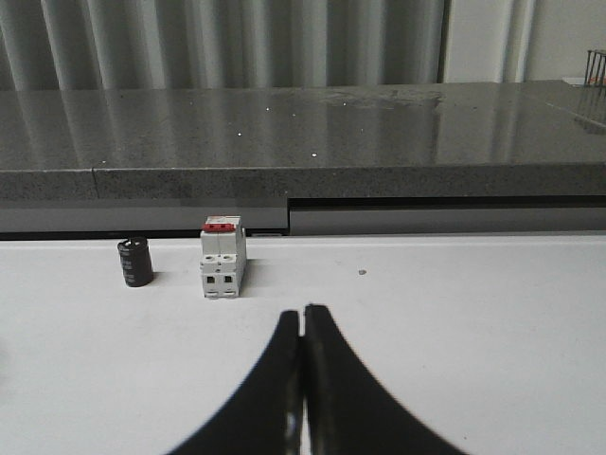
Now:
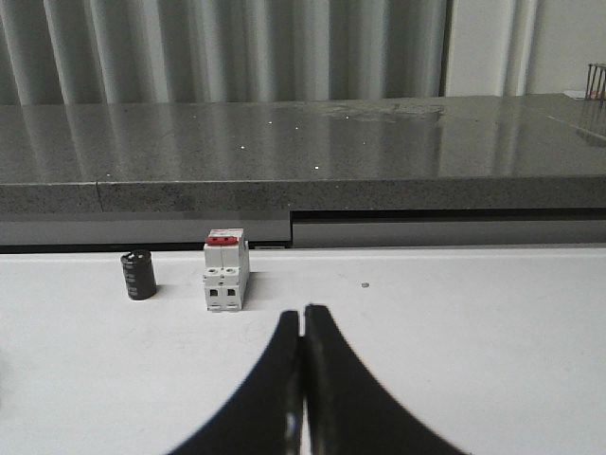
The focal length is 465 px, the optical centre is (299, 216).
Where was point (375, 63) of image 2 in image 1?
[373, 49]
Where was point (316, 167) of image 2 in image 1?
[314, 154]
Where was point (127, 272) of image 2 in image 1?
[124, 259]
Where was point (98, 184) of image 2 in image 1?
[94, 171]
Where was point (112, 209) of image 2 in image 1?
[108, 196]
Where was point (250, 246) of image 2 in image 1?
[247, 234]
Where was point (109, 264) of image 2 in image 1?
[106, 251]
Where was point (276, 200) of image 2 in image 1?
[274, 187]
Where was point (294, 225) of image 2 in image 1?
[292, 212]
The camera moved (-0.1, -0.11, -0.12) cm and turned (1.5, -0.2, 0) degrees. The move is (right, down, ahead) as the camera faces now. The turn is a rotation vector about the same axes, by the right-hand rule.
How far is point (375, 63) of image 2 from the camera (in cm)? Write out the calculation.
Match in image 1: (373, 49)
Lens distortion: small
Without the rotation = (373, 49) rotated by (-1.5, 0.2, 0) degrees = (374, 63)
Disparity in x = 374 - 375 = -1 px, too small to triangulate
Depth ≈ 101.5 cm
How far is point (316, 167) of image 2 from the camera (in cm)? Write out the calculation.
Match in image 1: (314, 154)
Lens distortion: small
Without the rotation = (314, 154) rotated by (-1.5, 0.2, 0) degrees = (316, 166)
Disparity in y = 166 - 167 = -1 px, too small to triangulate
Depth ≈ 59.8 cm
